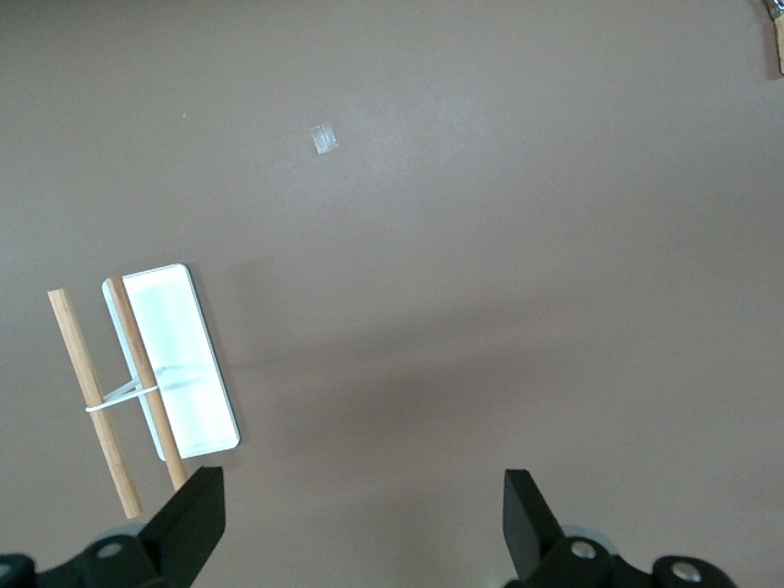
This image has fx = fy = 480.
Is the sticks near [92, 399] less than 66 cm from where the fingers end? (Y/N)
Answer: Y
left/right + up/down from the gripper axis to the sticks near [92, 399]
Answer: left by 28.4 cm, then down by 6.1 cm
